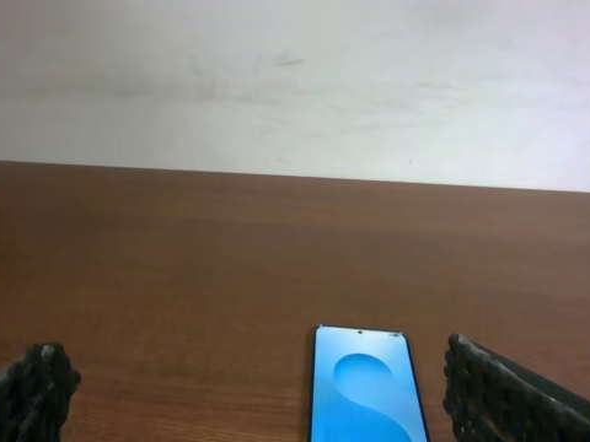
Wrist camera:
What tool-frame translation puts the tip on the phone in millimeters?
right by 71; down by 160; forward by 115
